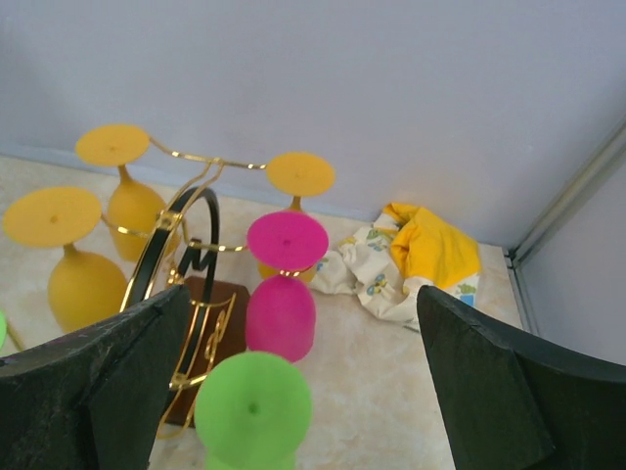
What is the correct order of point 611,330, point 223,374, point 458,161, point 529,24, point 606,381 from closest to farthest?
point 606,381, point 223,374, point 529,24, point 611,330, point 458,161

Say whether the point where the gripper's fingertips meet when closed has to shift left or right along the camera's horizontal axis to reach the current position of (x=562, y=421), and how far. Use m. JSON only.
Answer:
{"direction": "right", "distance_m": 0.046}

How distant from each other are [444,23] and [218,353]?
21.37 inches

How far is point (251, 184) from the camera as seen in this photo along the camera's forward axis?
0.75m

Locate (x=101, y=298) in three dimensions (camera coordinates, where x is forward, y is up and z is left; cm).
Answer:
(39.7, -6.3, 22.1)

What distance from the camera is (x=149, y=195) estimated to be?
0.48 meters

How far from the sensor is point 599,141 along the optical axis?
0.60 metres

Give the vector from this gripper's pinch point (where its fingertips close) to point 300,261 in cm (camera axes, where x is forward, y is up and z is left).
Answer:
(18.5, 0.0, 0.7)

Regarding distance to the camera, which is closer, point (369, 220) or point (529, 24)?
point (529, 24)

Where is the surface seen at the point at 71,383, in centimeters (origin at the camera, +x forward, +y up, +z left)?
(7.5, -2.9, 4.8)

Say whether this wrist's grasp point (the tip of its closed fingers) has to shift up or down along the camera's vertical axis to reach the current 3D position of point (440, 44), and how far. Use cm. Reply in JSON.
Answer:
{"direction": "up", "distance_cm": 28.8}

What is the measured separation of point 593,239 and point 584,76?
0.828 ft

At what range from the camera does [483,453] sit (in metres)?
0.09

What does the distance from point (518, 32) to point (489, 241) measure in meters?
0.41

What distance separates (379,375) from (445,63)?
461mm

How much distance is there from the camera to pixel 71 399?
0.07 m

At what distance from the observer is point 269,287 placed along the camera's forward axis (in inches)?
15.32

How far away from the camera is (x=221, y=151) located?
710 millimetres

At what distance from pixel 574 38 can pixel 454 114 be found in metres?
0.17

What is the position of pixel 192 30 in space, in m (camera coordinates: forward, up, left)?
(0.552, 0.301, 0.175)

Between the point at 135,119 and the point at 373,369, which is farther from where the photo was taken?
the point at 135,119

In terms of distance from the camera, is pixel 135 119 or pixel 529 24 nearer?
pixel 529 24

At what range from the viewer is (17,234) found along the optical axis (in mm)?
312

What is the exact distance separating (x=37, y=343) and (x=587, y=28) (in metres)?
0.84

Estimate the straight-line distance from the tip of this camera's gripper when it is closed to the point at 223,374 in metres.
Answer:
0.14

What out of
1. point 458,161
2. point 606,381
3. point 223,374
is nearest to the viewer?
point 606,381

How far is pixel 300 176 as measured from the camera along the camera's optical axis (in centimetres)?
41.7
